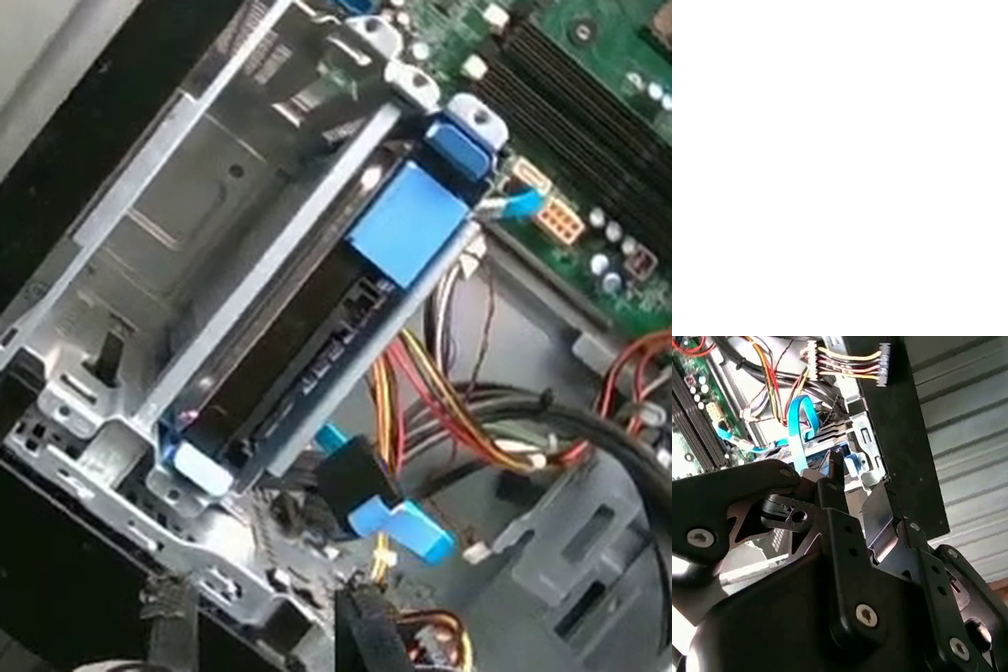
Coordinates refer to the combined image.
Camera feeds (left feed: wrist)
the disk at (302,345) z distance from camera (m)	0.236
range to the spot at (618,364) (m)	0.393
d_depth(the spot at (639,280), the spot at (276,515)) (m)	0.059
range to the spot at (200,283) (m)	0.379
the disk at (302,345) ↔ the spot at (506,36) distance (m)	0.199
